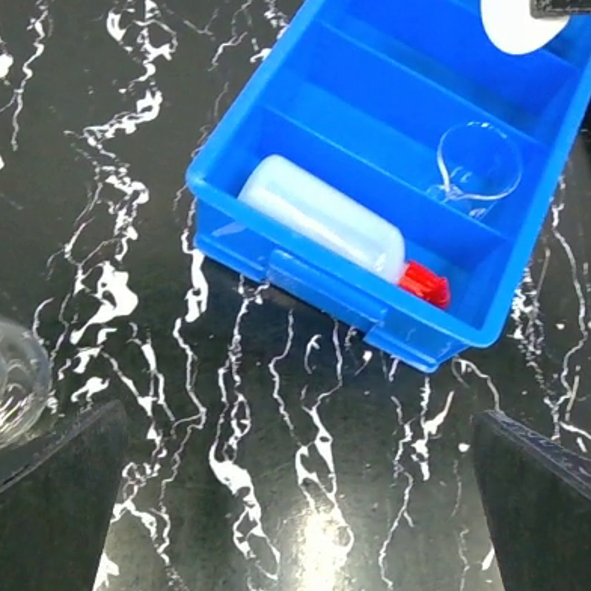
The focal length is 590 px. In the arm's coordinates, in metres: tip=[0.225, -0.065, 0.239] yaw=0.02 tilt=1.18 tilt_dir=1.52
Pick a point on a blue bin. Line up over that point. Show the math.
Blue bin: pixel (386, 62)
Going straight down, the gripper lands at: (238, 483)
Gap right in the image ~ 0.084 m
Gap up in the image ~ 0.282 m
Image right, in the arm's axes = (cos(yaw), sin(yaw)) = (cos(0.02), sin(0.02)) = (1.000, 0.020)
Image up, in the arm's axes = (-sin(yaw), cos(yaw)) = (-0.020, 1.000)
Move = gap right * image right + gap up * image up = 0.084 * (1.000, 0.020) + 0.282 * (-0.020, 1.000) = (0.078, 0.284) m
Target = tip + move = (0.225, -0.065) + (0.078, 0.284) = (0.303, 0.219) m
Distance to move = sqrt(0.078**2 + 0.284**2) = 0.295 m
Lined up before the move (within 0.02 m)? 0.295 >= 0.02, so no
